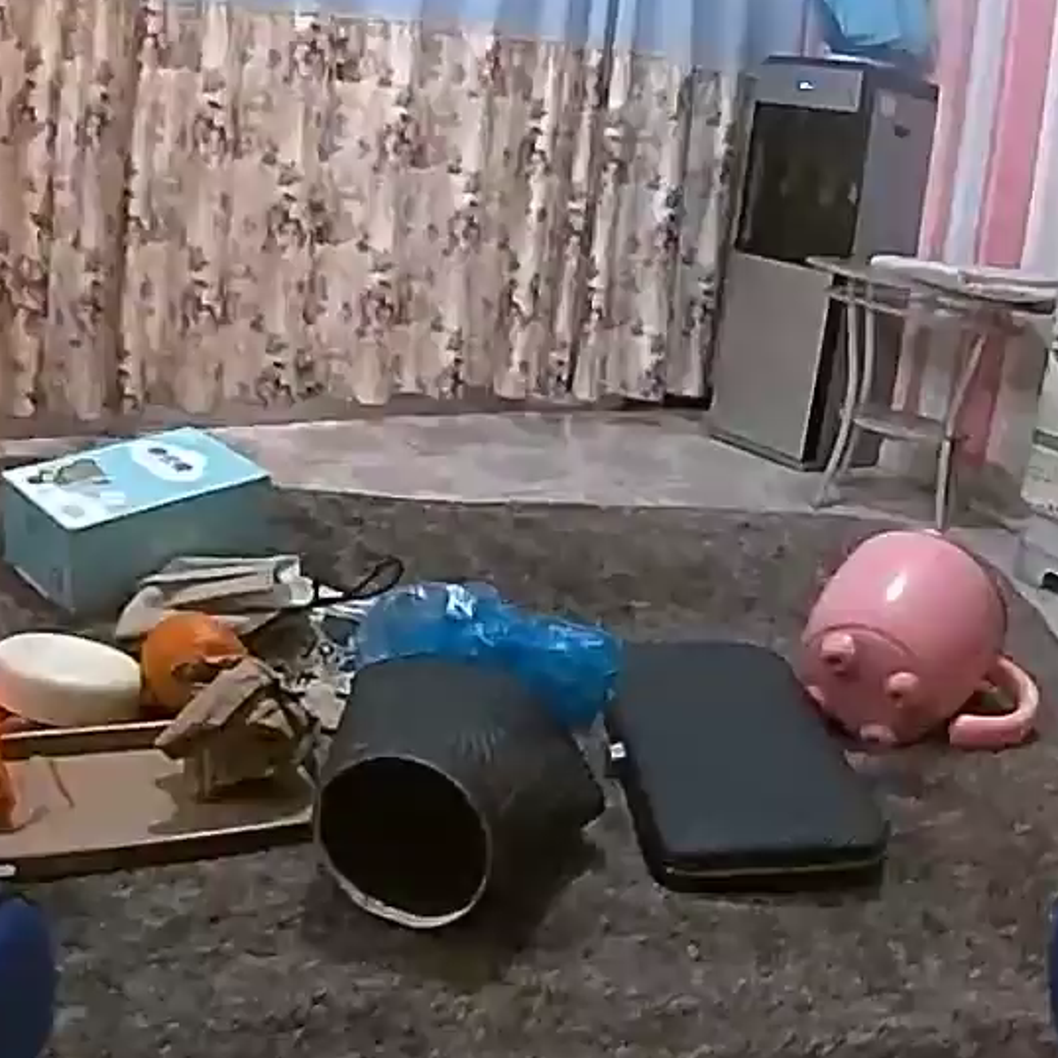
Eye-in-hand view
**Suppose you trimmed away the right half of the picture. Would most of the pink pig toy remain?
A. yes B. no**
B

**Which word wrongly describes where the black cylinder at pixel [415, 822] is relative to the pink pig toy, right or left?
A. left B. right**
B

